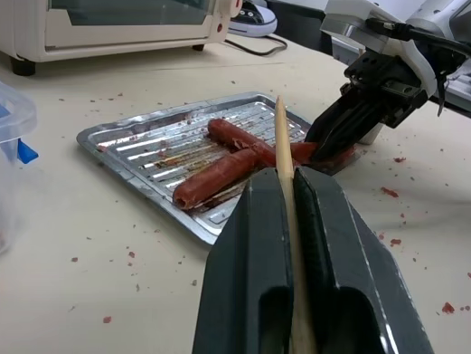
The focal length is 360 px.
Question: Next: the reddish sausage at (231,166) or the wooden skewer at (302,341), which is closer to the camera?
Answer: wooden skewer

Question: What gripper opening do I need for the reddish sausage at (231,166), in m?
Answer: 0.018

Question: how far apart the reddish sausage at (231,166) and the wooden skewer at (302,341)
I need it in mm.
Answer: 196

